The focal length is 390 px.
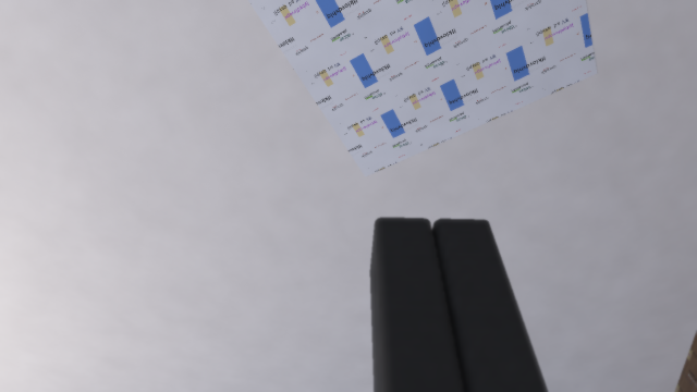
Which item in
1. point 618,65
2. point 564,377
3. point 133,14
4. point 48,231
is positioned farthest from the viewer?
point 564,377

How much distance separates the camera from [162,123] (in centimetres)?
33.9

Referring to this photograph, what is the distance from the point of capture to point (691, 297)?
50.2cm

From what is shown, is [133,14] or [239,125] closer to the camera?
[133,14]

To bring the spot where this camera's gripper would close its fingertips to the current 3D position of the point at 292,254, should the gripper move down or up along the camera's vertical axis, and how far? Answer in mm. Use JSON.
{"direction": "down", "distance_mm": 54}

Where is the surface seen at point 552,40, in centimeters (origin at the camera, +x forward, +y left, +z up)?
(29.5, -15.5, 11.8)

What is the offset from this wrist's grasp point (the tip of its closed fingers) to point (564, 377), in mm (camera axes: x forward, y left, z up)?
(540, -336, -286)

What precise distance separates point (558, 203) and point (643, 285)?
0.206m

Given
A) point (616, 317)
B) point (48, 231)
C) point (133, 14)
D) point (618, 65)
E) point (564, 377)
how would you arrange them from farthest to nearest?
point (564, 377) > point (616, 317) > point (48, 231) > point (618, 65) > point (133, 14)

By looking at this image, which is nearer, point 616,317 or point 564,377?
point 616,317

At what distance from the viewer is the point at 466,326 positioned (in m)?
0.070

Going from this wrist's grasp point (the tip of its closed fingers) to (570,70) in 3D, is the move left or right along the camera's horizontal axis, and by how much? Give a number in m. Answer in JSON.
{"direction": "right", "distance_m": 0.157}

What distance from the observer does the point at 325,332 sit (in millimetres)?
551

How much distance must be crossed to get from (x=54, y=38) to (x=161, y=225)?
0.197 metres

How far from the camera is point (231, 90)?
1.049 feet

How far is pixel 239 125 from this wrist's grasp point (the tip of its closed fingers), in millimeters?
278

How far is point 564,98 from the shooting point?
325mm

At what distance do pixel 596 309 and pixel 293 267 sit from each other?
1.332ft

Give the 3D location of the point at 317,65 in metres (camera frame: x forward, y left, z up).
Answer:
(0.306, 0.025, 0.103)

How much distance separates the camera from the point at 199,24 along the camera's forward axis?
0.940 ft

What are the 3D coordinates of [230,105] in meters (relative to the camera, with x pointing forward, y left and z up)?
(0.328, 0.100, 0.077)

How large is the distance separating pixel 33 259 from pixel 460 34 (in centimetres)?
51.6

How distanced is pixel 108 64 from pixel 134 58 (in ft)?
0.075

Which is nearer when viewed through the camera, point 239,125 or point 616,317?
point 239,125

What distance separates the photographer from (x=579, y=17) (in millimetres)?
284

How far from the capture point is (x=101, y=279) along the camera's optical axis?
47.4cm

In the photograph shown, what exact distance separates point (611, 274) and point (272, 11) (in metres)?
0.479
